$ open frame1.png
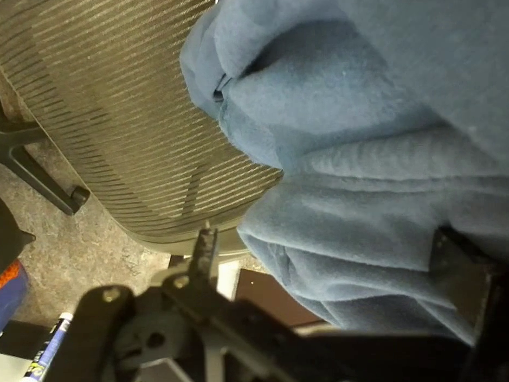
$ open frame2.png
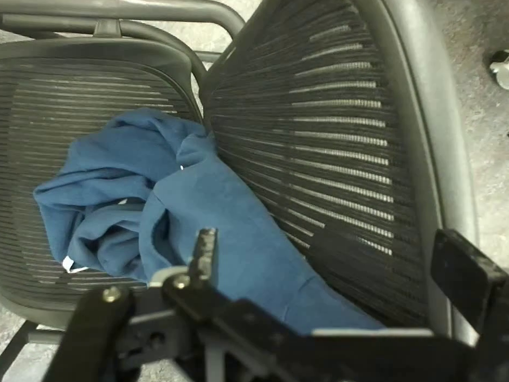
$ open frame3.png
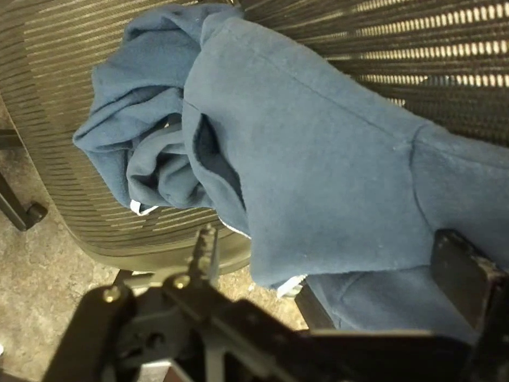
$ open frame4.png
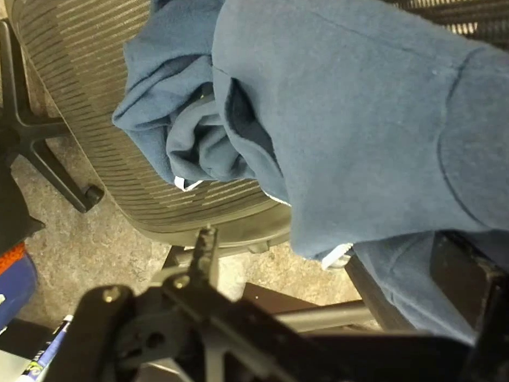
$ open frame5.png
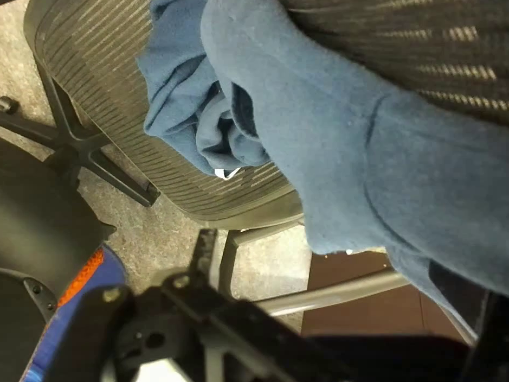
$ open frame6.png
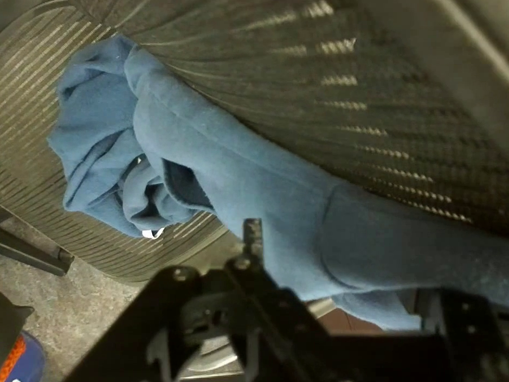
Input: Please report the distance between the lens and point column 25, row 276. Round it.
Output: ~138 centimetres
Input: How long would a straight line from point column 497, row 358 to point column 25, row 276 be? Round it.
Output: ~158 centimetres
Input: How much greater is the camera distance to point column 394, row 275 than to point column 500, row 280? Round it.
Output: ~3 centimetres
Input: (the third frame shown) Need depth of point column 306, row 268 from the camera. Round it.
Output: ~22 centimetres
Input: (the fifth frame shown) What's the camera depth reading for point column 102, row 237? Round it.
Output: ~95 centimetres
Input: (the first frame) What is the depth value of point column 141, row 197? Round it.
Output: ~73 centimetres
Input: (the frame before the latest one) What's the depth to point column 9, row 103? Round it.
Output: ~128 centimetres
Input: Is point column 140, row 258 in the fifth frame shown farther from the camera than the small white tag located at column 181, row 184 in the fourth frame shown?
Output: Yes
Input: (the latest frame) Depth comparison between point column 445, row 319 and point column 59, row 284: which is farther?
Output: Point column 59, row 284
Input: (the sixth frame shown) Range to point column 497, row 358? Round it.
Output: ~8 centimetres
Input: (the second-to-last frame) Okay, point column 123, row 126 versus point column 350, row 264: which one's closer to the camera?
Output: Point column 123, row 126
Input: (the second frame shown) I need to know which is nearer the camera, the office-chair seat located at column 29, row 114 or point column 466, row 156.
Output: Point column 466, row 156
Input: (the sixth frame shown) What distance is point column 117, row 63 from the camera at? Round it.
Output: ~47 centimetres
